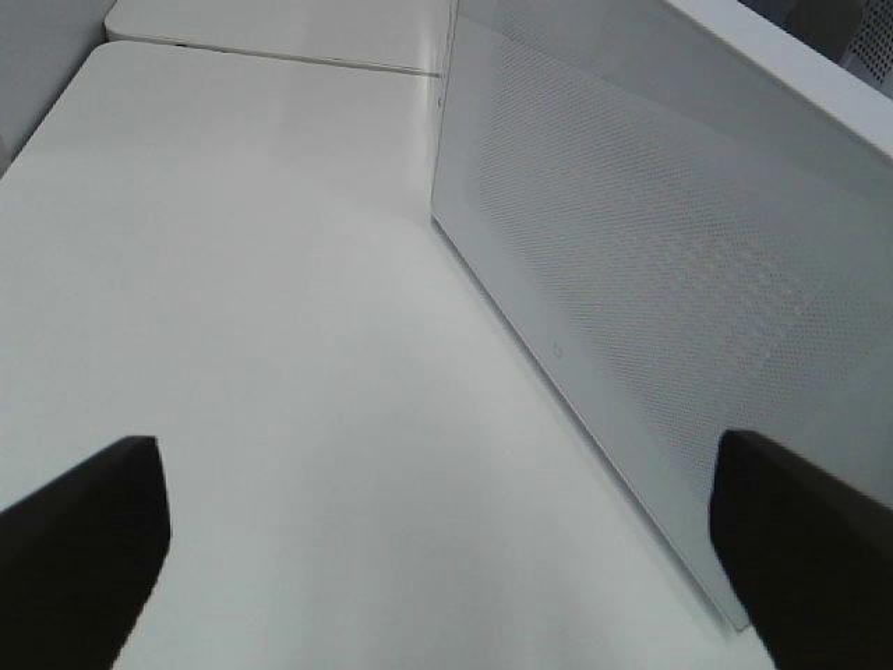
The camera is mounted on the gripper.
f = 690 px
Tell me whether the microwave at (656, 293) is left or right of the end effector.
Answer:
right
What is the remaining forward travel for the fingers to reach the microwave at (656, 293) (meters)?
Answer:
0.206
